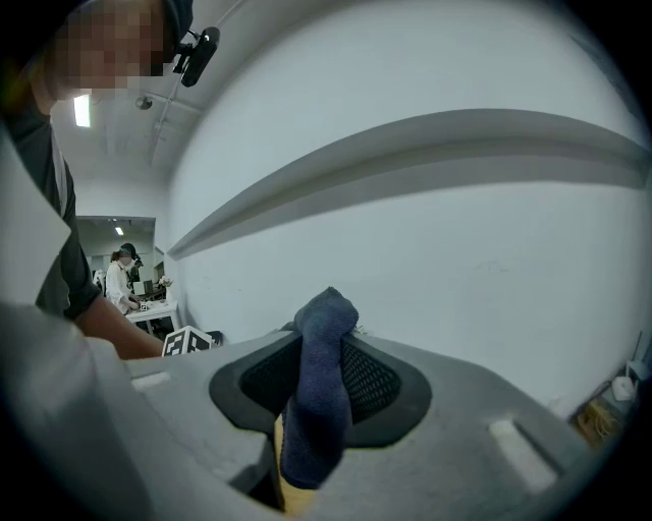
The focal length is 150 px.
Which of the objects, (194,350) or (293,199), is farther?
(293,199)

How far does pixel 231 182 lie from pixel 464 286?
1036mm

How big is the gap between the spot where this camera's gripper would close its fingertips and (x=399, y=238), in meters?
0.45

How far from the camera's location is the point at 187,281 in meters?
1.59

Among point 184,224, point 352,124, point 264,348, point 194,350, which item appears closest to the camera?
point 264,348

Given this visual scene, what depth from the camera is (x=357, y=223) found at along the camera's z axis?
1.745 ft

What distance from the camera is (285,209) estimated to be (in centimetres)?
69.1

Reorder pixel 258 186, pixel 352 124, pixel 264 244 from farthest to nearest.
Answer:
1. pixel 264 244
2. pixel 258 186
3. pixel 352 124

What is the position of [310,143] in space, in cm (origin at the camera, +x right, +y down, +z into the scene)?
(-4.9, -36.1, 42.2)

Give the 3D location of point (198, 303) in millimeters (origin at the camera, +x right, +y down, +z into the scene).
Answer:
(-1465, 531, 1436)

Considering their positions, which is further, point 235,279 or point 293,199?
point 235,279

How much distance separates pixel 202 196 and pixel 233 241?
1.341 ft

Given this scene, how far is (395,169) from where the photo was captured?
1.481ft

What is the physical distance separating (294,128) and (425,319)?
793 mm

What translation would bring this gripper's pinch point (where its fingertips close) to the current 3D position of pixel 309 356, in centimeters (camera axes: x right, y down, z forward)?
(-0.4, 1.1, -1.7)

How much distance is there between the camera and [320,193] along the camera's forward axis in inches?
23.53

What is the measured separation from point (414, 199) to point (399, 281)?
267mm

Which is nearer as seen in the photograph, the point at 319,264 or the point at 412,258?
the point at 412,258

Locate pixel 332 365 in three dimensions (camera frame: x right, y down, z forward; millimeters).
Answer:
(5, 72, 90)

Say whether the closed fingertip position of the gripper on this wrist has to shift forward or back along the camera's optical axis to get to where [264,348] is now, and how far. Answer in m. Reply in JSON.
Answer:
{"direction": "back", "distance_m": 0.034}

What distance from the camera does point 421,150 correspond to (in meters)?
0.40

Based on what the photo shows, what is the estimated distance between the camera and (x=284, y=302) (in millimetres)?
731

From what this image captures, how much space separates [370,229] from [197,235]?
151.7 centimetres

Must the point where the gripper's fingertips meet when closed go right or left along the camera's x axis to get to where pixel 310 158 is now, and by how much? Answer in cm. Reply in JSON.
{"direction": "left", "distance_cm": 4.4}

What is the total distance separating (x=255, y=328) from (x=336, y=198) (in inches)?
35.18

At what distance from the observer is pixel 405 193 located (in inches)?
17.47

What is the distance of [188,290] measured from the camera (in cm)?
160.0
